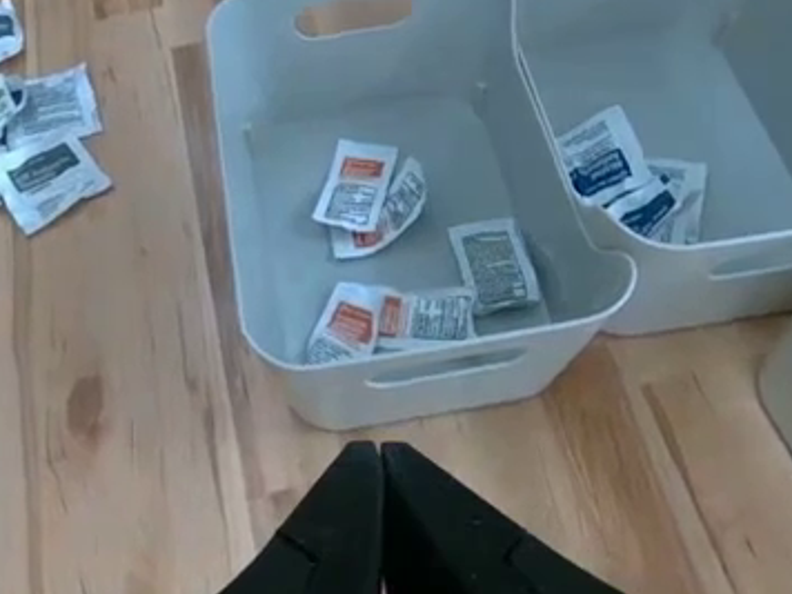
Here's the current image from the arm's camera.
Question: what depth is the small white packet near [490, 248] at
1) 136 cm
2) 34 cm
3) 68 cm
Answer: 2

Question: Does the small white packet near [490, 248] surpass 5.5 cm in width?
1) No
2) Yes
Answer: 1

